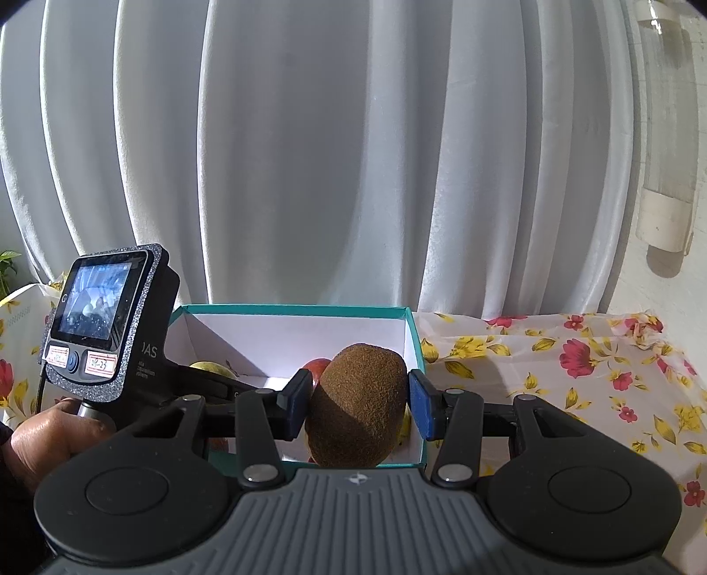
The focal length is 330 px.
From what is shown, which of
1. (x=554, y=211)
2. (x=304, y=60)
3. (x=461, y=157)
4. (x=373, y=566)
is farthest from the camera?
(x=554, y=211)

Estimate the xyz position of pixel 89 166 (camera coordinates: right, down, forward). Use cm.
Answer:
(-44.3, -21.7, 37.7)

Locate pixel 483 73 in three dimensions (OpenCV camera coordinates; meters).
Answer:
(0.176, -0.313, 0.357)

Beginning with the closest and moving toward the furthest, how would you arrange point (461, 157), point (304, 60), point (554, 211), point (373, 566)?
point (373, 566)
point (304, 60)
point (461, 157)
point (554, 211)

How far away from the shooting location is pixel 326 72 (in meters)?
0.37

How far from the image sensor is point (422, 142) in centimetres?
42.6

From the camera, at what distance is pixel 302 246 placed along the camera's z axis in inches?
19.21

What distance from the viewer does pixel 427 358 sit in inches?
17.61

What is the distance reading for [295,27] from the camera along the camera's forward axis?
326 mm

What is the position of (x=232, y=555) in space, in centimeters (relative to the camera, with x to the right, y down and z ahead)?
(-1.8, 3.8, 3.5)

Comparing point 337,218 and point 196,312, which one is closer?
point 196,312

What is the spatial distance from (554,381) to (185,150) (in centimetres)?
61.0

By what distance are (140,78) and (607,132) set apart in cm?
75.8

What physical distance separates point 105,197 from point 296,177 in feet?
1.14

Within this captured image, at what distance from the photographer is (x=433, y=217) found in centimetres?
47.6

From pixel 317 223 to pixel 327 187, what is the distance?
0.06 meters

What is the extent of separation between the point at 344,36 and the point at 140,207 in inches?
14.75

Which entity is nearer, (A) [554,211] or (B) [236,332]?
(B) [236,332]

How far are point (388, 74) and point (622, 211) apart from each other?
45.6cm

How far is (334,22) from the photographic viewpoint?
13.06 inches

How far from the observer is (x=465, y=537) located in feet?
0.13

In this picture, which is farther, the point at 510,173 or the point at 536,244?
the point at 536,244

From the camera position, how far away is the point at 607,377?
371 mm
